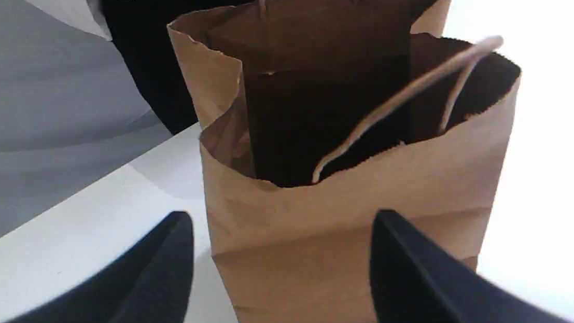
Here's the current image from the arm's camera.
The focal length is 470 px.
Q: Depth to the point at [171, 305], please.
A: 9.9 cm
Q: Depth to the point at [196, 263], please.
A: 50.3 cm
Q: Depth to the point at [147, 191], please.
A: 58.7 cm
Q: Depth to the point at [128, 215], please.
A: 56.3 cm
